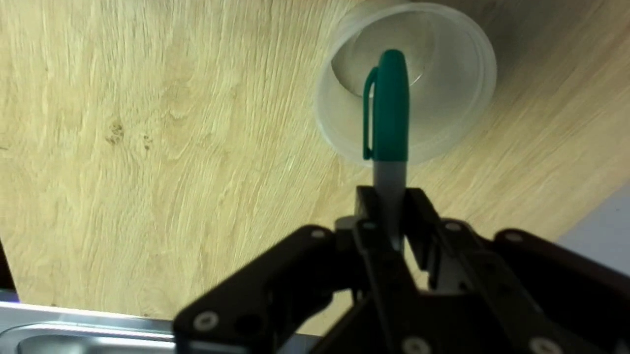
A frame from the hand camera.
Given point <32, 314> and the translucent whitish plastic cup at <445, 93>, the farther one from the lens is point <32, 314>.
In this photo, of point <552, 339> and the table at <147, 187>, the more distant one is the table at <147, 187>.
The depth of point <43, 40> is 26.4 cm.
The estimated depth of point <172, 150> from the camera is 33.5 cm.
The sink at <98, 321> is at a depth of 52.8 cm.
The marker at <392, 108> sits 15.9 cm from the camera.
